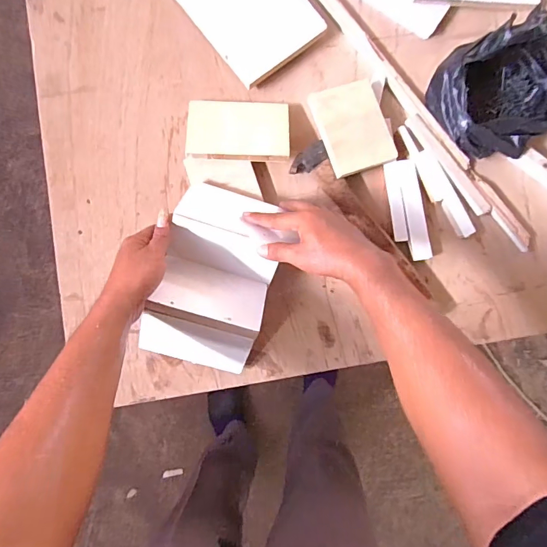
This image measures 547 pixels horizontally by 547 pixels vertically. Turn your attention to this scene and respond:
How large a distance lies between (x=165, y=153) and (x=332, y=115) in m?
0.248

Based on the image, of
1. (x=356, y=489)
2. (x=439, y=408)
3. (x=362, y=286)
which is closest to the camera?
(x=439, y=408)

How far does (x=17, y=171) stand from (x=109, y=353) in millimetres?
1099

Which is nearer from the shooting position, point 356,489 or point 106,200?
point 106,200

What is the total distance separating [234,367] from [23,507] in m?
0.295

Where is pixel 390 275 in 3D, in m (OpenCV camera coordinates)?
(0.121, 0.001, 0.439)

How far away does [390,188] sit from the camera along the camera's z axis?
0.612m

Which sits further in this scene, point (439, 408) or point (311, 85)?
point (311, 85)

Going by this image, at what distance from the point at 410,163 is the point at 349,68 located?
173 millimetres

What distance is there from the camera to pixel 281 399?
1.314 meters

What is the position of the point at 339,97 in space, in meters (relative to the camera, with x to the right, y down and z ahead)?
(0.092, -0.250, 0.578)

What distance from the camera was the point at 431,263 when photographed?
2.073 ft

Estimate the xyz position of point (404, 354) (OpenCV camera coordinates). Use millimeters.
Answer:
(121, 74, 396)

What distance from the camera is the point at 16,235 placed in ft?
4.095

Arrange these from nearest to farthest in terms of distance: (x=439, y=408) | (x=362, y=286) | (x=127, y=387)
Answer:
(x=439, y=408) < (x=362, y=286) < (x=127, y=387)

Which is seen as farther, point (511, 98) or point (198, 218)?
point (511, 98)

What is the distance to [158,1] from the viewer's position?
602 millimetres

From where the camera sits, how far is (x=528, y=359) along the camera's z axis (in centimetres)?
135.3

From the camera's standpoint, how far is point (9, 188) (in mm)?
1237

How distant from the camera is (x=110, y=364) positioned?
42.8cm

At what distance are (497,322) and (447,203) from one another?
0.188m

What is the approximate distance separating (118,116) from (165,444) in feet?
3.294

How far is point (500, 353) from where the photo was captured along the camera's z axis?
1351 millimetres
